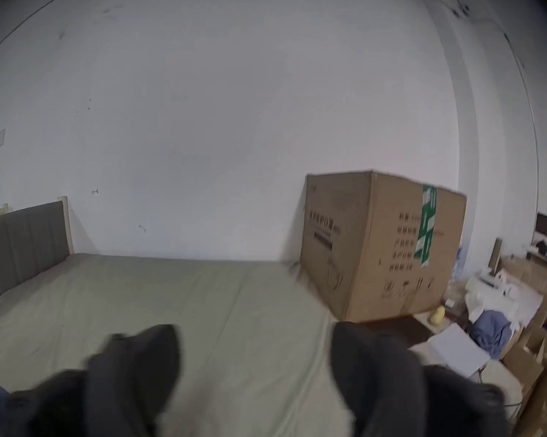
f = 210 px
which is nearer, the surface at (x=183, y=196) or the surface at (x=176, y=395)
the surface at (x=176, y=395)
What depth does the camera see the surface at (x=126, y=104) at, in cm?
about 89.3 centimeters
Given the surface at (x=330, y=62) and the surface at (x=330, y=323), return the one closer to the camera.
the surface at (x=330, y=323)
What's the camera's distance to the surface at (x=199, y=108), in cm?
about 98.5 centimeters
What distance separates the surface at (x=378, y=111) from the camera, in cm?
about 114.3 centimeters
Give an estimate of the distance between the surface at (x=183, y=196) and the surface at (x=176, y=395). I need it in cm.
about 95.2 centimeters
